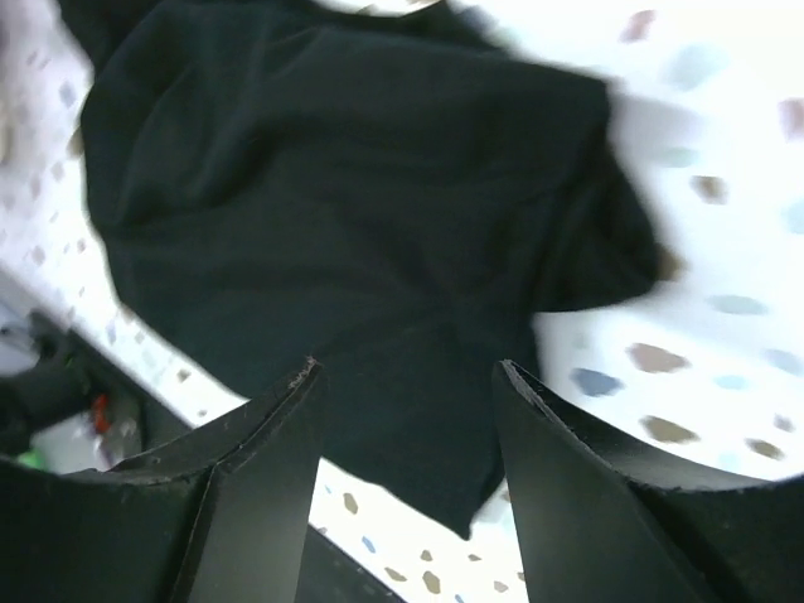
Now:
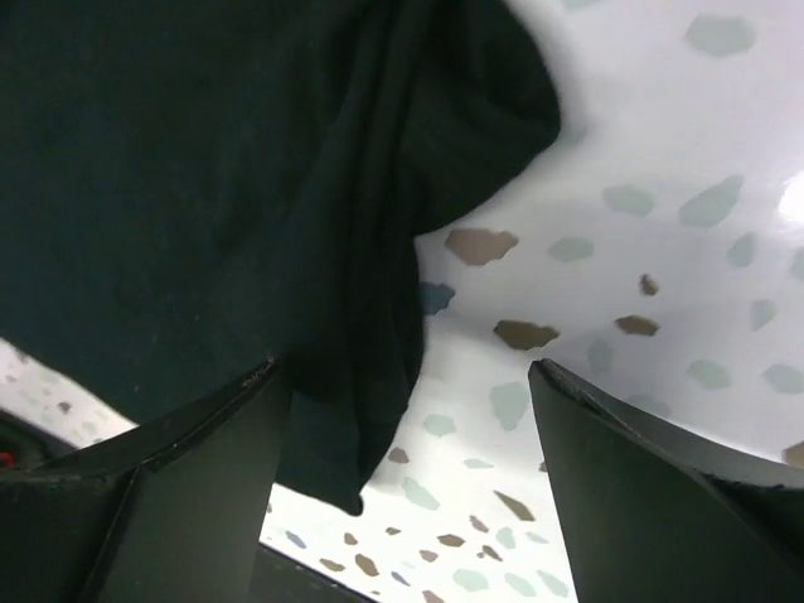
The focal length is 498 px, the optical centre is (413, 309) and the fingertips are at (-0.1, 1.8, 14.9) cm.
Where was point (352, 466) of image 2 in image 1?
[479, 495]
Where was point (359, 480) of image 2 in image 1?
[478, 508]
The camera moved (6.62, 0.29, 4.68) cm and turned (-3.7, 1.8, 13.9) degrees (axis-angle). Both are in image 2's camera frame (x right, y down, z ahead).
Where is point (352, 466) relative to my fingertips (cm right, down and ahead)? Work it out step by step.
Same point in image 1: (479, 495)
Lens distortion: small
With the camera's turn undone = (479, 495) rotated by (3.7, -1.8, -13.9) degrees = (500, 440)
Shift in x = 500 - 352 = 148 px
Pixels from centre = 500 - 413 = 87 px
Depth = (focal length * move right - pixels from centre * move ahead) / shift = (498 * 6.62 - 87 * 4.68) / 148 = (3296.76 - 407.16) / 148 = 2889.6 / 148 = 19.5 cm
Right of the camera = (x - centre x) * depth / focal length = (352 - 413) * 19.5 / 498 = -2.4 cm
Down from the camera = (y - centre y) * depth / focal length = (466 - 309) * 19.5 / 498 = 6.1 cm
From the fingertips = (right, down, depth) - fingertips = (-2.4, 6.1, 19.5) - (-0.1, 1.8, 14.9) = (-2.3, 4.3, 4.6) cm
If I closed now, would that point be between the fingertips? no
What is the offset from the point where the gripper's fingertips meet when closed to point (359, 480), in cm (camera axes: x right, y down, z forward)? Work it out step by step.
Same point in image 1: (478, 508)
Lens distortion: small
With the camera's turn undone = (478, 508) rotated by (3.7, -1.8, -13.9) degrees = (502, 452)
Shift in x = 502 - 359 = 143 px
Pixels from centre = 502 - 413 = 89 px
Depth = (focal length * move right - pixels from centre * move ahead) / shift = (498 * 6.62 - 89 * 4.68) / 143 = (3296.76 - 416.52) / 143 = 2880.24 / 143 = 20.1 cm
Right of the camera = (x - centre x) * depth / focal length = (359 - 413) * 20.1 / 498 = -2.2 cm
Down from the camera = (y - centre y) * depth / focal length = (480 - 309) * 20.1 / 498 = 6.9 cm
From the fingertips = (right, down, depth) - fingertips = (-2.2, 6.9, 20.1) - (-0.1, 1.8, 14.9) = (-2.1, 5.1, 5.2) cm
If I closed now, would that point be between the fingertips? no
